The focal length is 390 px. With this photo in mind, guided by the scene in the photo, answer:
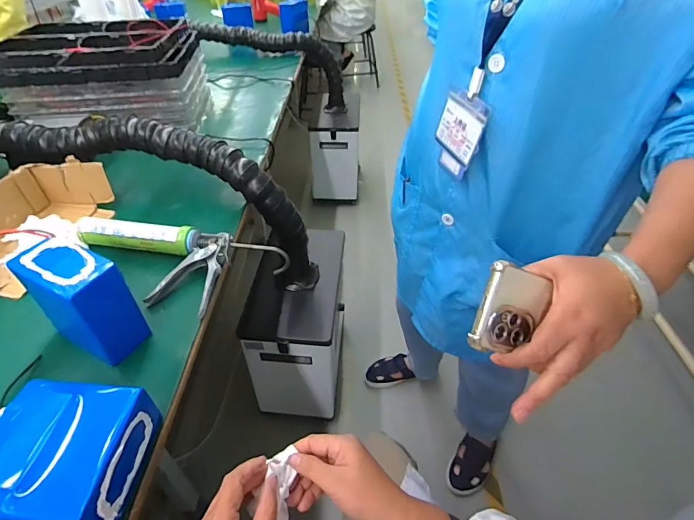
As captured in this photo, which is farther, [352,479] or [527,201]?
[527,201]

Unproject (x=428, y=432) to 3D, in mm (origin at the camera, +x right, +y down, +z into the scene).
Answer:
(251, 544, 1266)

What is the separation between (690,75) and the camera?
41.8 cm

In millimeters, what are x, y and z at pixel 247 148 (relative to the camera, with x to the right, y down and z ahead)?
(-287, -317, 1100)

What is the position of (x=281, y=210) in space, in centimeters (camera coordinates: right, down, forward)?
(-15.4, -11.4, 90.2)

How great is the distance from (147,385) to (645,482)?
1487mm

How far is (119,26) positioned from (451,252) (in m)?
1.22

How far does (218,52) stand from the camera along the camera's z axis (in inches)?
74.27

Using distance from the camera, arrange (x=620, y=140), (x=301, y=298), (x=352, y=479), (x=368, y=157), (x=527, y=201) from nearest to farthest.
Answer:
(x=352, y=479) < (x=620, y=140) < (x=527, y=201) < (x=301, y=298) < (x=368, y=157)

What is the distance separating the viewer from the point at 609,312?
357 mm

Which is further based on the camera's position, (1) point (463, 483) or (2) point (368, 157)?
(2) point (368, 157)

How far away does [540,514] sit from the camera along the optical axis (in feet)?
3.53

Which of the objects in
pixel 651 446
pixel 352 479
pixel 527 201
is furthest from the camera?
pixel 651 446

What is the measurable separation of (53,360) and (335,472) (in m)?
0.47

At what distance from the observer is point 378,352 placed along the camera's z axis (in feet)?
4.71

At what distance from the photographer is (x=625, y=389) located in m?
1.39

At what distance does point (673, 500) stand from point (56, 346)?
165.2 cm

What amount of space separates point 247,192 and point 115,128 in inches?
12.72

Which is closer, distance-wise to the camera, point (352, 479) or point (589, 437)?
point (352, 479)

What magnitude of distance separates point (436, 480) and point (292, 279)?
27.81 inches

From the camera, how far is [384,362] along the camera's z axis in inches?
54.60

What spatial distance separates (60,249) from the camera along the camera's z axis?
0.53 meters

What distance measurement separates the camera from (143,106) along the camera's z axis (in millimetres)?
1048
